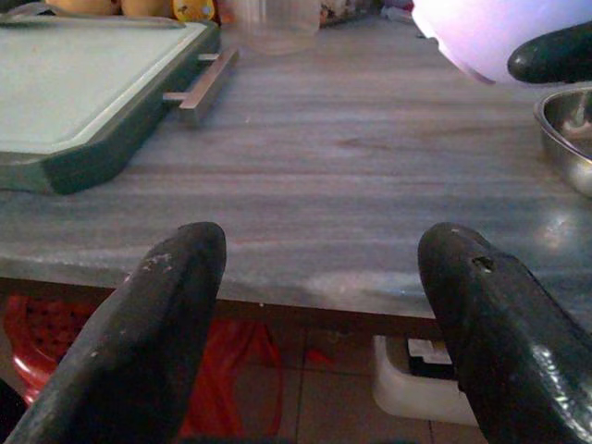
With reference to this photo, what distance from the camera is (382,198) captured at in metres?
0.196

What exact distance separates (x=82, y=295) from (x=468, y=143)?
0.234 meters

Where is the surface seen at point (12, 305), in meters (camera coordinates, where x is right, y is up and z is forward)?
(-0.330, -0.096, 0.426)

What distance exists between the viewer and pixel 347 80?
0.318 m

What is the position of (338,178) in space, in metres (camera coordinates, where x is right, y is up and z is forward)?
(0.021, 0.024, 0.209)

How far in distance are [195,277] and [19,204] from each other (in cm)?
16.3

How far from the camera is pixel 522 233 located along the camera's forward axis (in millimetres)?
179

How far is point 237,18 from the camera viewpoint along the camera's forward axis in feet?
1.276

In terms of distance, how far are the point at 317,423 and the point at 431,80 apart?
70.6cm

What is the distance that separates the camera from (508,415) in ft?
0.200

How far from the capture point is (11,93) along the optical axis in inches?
9.44

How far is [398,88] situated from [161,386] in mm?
297

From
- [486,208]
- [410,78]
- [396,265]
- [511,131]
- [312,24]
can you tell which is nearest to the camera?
[396,265]

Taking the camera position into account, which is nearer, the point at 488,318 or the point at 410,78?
the point at 488,318

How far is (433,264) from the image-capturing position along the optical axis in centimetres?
9.1

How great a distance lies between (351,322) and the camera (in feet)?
0.531

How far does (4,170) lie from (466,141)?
26.3 cm

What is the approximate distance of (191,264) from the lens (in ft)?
0.249

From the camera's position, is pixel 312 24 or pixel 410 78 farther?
pixel 312 24

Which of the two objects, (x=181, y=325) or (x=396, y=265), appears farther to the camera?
(x=396, y=265)

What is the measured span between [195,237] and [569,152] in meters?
0.206

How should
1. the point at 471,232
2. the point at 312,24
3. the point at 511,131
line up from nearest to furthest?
the point at 471,232
the point at 511,131
the point at 312,24

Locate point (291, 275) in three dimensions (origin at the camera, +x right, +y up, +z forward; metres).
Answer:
(-0.004, -0.022, 0.156)
